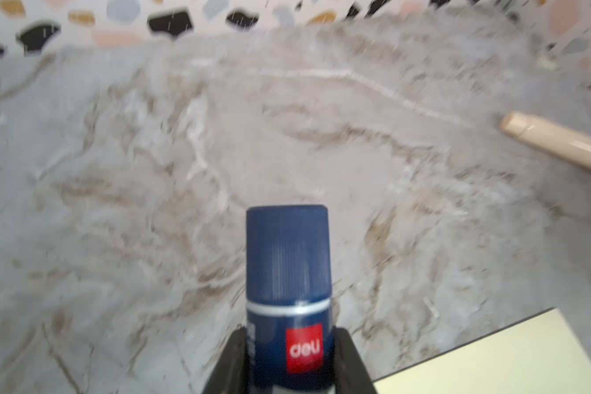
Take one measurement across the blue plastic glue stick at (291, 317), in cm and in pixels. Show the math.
True span: about 2.2 cm
Edge pixels: (247, 319), (331, 317)
Apparent span = sqrt((331 - 247)^2 + (319 - 317)^2) = 84 px
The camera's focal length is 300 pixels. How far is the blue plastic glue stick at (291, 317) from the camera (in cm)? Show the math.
Distance = focal length * true span / apparent span = 300 * 2.2 / 84 = 7.9 cm
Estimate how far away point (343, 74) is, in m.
0.41
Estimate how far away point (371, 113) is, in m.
0.38
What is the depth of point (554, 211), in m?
0.35
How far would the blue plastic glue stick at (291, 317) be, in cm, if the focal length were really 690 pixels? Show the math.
Distance = focal length * true span / apparent span = 690 * 2.2 / 84 = 18.1 cm
